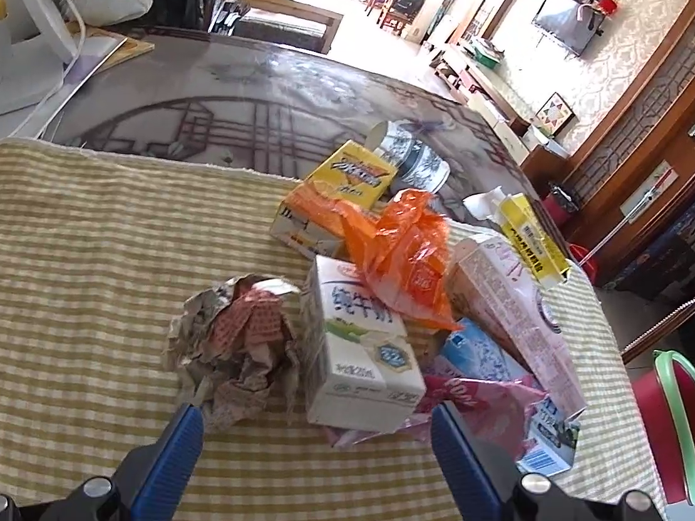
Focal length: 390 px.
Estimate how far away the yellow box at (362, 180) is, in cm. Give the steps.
Physical span ≈ 5.8 cm
Opposite edges: (325, 159), (384, 193)
Apparent span = √((384 - 325)² + (193 - 159)²) = 68 px
Distance = focal length · physical span / apparent span = 390 · 5.8 / 68 = 33.3 cm
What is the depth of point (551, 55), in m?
2.279
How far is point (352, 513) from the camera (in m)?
0.204
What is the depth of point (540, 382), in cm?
25.1
